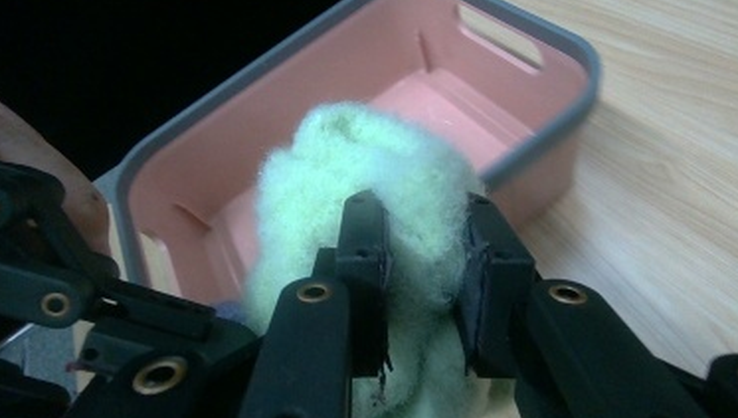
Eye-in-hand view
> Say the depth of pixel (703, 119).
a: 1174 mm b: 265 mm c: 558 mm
b
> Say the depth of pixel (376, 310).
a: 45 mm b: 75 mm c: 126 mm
b
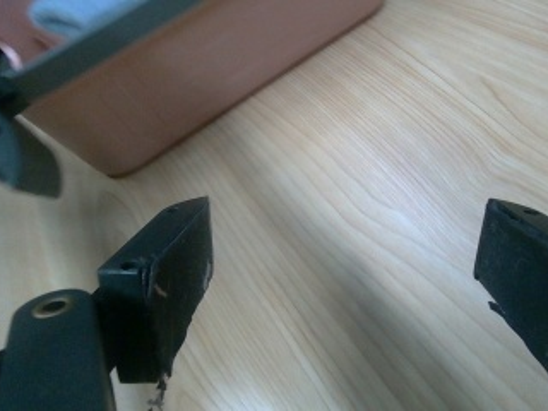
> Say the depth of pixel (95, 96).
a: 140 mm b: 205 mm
b
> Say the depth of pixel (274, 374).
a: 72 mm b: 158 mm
b
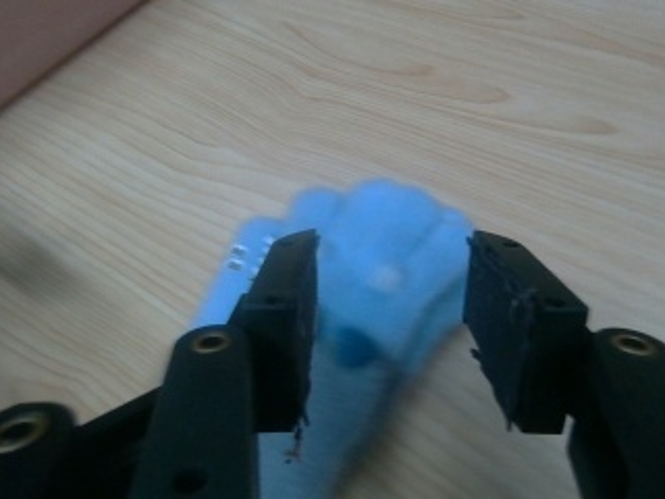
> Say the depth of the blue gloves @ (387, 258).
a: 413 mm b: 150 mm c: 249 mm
b
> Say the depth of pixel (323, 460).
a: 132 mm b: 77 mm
a
